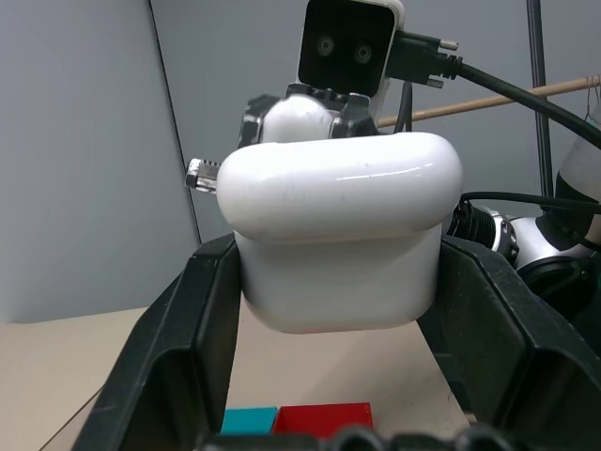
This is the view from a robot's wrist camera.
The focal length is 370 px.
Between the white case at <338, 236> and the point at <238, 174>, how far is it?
0.024 m
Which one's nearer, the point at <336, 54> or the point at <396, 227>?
the point at <396, 227>
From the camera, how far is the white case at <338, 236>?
0.077 m
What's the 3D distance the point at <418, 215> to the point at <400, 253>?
0.014 m
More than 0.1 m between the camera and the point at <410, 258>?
no
